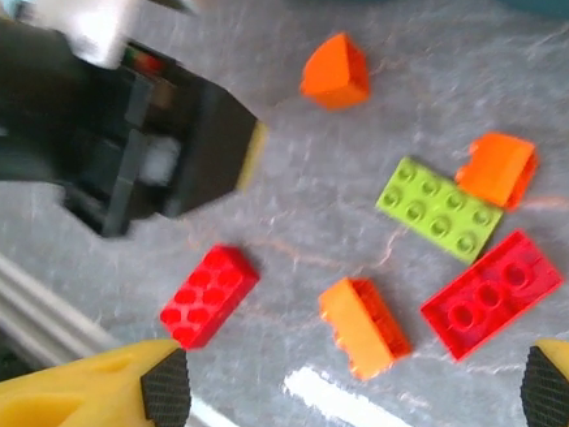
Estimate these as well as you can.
Q: If I tell the robot to shift its gripper rightward in the camera frame, will that help it reach the yellow-green oblong brick near (x=440, y=210)?
A. no
B. yes
A: B
Q: To tow the yellow-green oblong brick near (x=440, y=210) further from the centre of the photo, which side of it should the rope be tied to, right or left?
A. left
B. right
A: B
Q: If you walked around to the far side and faced the camera, would the red oblong brick near (x=491, y=293) be on your right or left relative to the small orange brick near (x=363, y=327)?
A. right
B. left
A: B
Q: If you rotated the image a half turn, which side of the small orange brick near (x=363, y=327) would the red oblong brick near (x=491, y=293) be on, right or left?
A. right
B. left
A: B
Q: Working up from the photo's lower edge, would the yellow-green oblong brick near (x=440, y=210) be met sooner than the small orange brick near (x=363, y=327)?
A. yes
B. no
A: B
